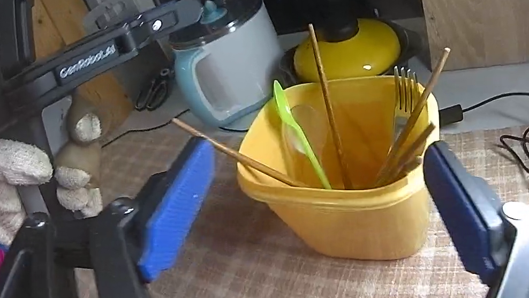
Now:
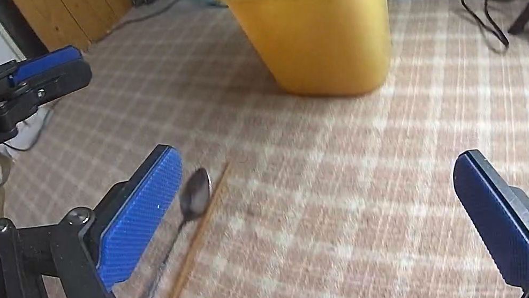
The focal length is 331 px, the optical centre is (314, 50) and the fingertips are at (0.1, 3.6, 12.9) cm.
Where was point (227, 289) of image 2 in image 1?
out of view
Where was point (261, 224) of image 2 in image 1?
out of view
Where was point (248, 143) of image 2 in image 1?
out of view
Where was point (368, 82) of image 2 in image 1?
[408, 249]
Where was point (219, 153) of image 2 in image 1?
out of view
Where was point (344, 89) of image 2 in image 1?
[383, 257]
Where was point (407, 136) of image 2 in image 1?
out of view
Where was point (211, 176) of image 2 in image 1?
out of view
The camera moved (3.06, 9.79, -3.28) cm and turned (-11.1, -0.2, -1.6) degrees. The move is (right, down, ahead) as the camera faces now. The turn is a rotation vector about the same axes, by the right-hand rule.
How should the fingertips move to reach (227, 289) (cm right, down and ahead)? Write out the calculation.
Same point in image 1: out of view, so can't triangulate
Depth by eye ~ 20.3 cm
Right of the camera ~ -6.8 cm
Down from the camera ~ 18.7 cm
From the fingertips = (right, down, depth) - fingertips = (-6.8, 18.7, 20.3) - (0.1, 3.6, 12.9) = (-6.9, 15.1, 7.4) cm
Between the fingers? no
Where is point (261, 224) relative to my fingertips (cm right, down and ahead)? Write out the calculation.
Same point in image 1: out of view, so can't triangulate
Depth by eye ~ 24.3 cm
Right of the camera ~ -4.4 cm
Down from the camera ~ 14.3 cm
From the fingertips = (right, down, depth) - fingertips = (-4.4, 14.3, 24.3) - (0.1, 3.6, 12.9) = (-4.5, 10.7, 11.4) cm
Between the fingers? no
